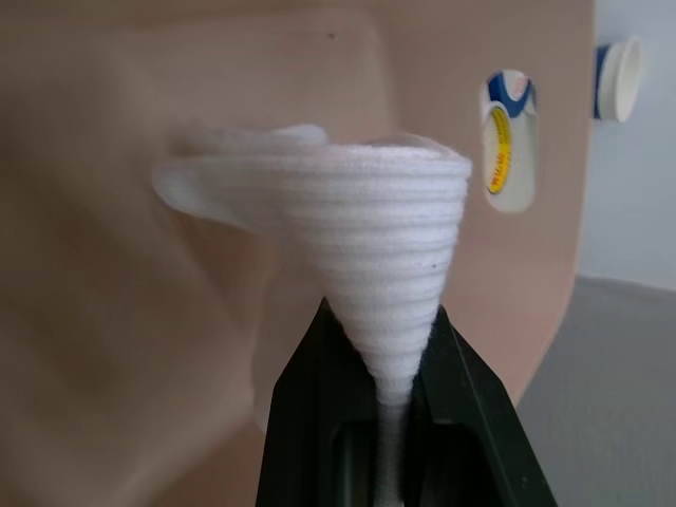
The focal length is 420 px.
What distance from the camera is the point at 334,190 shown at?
5.5 centimetres

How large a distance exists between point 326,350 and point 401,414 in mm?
15

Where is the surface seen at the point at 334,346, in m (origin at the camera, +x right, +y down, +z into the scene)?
(0.000, 0.014, 0.061)

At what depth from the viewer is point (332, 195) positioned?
55mm

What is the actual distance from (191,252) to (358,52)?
12.6 centimetres

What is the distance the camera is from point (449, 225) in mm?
64

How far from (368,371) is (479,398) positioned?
17mm

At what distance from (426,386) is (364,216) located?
0.085ft

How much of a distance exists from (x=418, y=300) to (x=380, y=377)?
0.013m

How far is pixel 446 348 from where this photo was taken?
0.065 m

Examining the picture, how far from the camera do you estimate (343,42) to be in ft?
0.621

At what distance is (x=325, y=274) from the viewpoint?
0.200 ft

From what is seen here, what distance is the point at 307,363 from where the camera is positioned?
0.062 metres

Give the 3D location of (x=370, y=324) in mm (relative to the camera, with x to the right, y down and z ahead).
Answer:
(5, 10, 60)

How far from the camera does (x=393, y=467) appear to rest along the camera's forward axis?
0.062 metres

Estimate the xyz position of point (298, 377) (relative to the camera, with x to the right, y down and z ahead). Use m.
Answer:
(-0.006, 0.018, 0.061)

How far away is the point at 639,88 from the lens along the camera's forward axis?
40.2 centimetres
